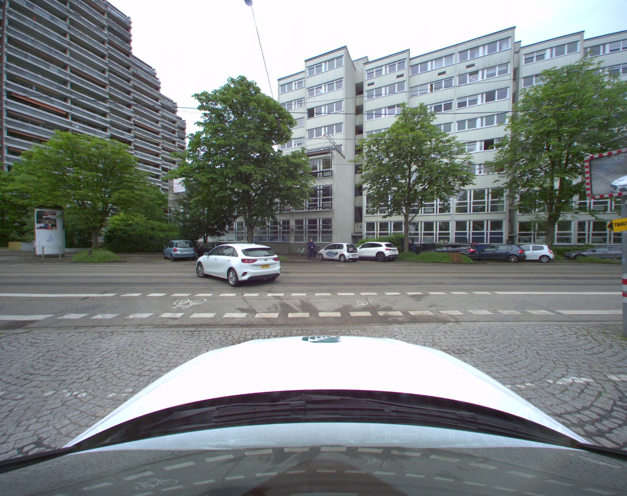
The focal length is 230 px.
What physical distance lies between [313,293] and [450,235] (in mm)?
28136

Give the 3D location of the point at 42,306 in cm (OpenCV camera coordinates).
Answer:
(-702, 151, 599)

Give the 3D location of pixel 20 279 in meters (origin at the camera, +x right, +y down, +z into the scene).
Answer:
(-11.93, 1.30, 9.41)

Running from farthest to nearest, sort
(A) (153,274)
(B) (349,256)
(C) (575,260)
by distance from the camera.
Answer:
(C) (575,260) > (B) (349,256) > (A) (153,274)

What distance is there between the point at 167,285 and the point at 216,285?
5.71 feet

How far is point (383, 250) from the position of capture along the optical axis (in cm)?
1838

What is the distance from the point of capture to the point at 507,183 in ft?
88.6

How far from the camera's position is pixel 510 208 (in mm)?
26951

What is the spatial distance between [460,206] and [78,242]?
45.9m

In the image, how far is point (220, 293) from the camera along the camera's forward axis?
283 inches

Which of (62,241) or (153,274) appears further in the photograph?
(62,241)

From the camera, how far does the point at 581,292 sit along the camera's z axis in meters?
7.38

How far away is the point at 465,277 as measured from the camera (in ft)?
33.3

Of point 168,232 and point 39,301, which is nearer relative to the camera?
point 39,301

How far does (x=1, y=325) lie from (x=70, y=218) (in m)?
23.4

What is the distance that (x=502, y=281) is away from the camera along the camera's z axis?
9303mm

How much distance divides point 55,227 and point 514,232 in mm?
48195

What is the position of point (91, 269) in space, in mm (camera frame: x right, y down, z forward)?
(-12274, 1223, 12719)

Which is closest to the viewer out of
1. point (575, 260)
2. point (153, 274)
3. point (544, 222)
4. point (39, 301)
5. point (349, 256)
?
point (39, 301)

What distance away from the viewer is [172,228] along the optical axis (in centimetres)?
2706

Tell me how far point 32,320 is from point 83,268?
1051 centimetres

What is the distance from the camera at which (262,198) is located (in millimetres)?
18848

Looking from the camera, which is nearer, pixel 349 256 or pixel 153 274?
pixel 153 274
